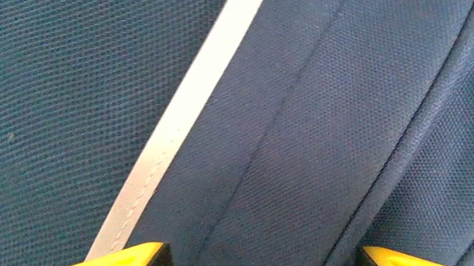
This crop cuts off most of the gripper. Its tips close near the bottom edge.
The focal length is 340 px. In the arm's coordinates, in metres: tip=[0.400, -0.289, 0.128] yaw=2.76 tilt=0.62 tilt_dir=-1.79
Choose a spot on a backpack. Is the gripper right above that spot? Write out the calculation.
Backpack: at (362, 100)
Going straight down, the gripper lands at: (265, 259)
Offset right in the picture ~ 0.028 m
Offset up in the picture ~ 0.046 m
Picture right, in the arm's axes = (cos(yaw), sin(yaw)) = (cos(2.76), sin(2.76)) = (-0.928, 0.372)
Picture up, in the arm's axes = (-sin(yaw), cos(yaw)) = (-0.372, -0.928)
Move = offset right * picture right + offset up * picture up = 0.028 * (-0.928, 0.372) + 0.046 * (-0.372, -0.928) = (-0.043, -0.032) m
Target = tip + move = (0.400, -0.289) + (-0.043, -0.032) = (0.357, -0.321) m
Length of the move = sqrt((-0.043)**2 + (-0.032)**2) = 0.054 m
Lined up (within 0.02 m)? 0.054 >= 0.02, so no
